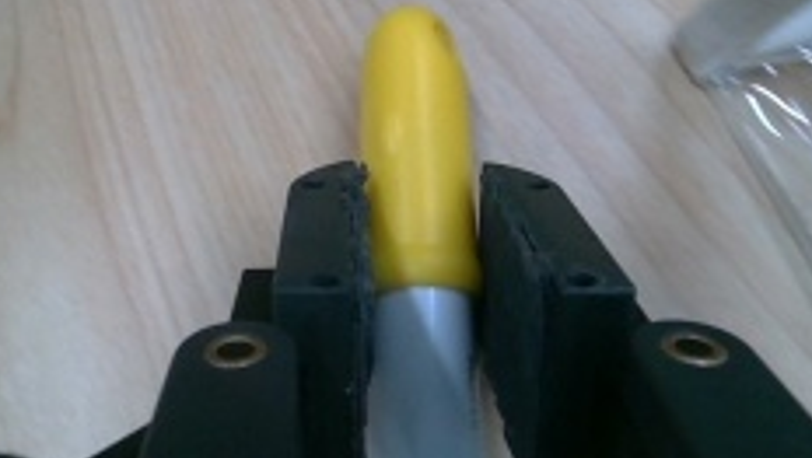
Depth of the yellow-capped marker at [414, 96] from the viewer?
About 0.097 m
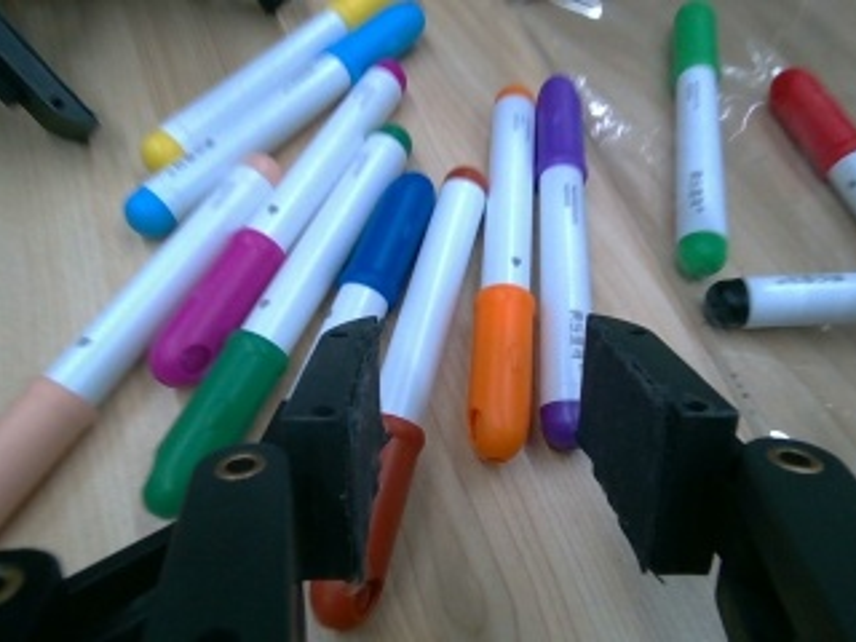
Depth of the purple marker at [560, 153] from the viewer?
About 0.189 m
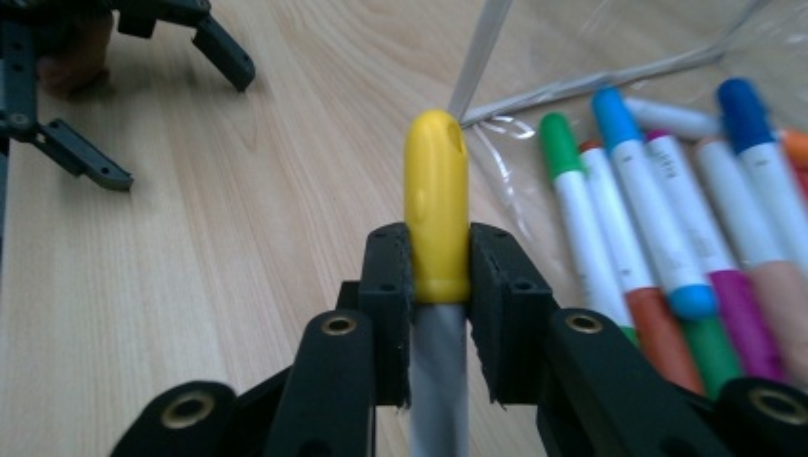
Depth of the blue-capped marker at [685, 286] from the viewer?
About 0.159 m
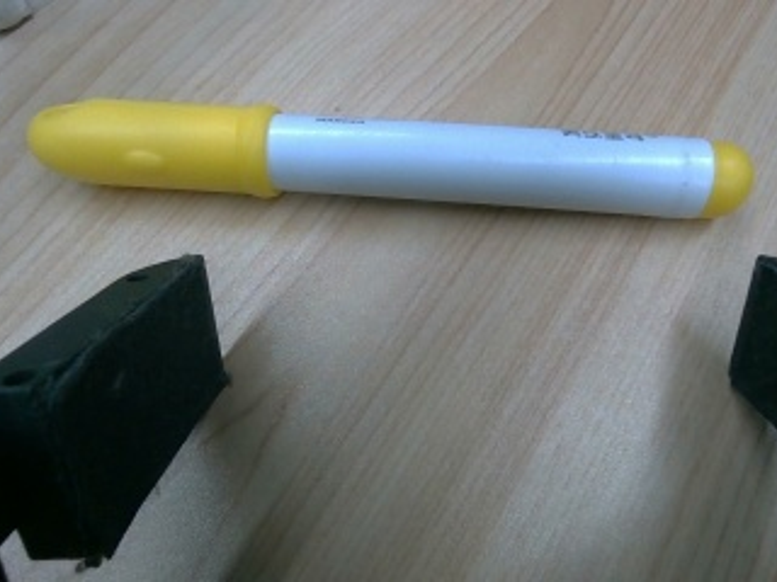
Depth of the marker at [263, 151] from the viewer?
About 0.095 m
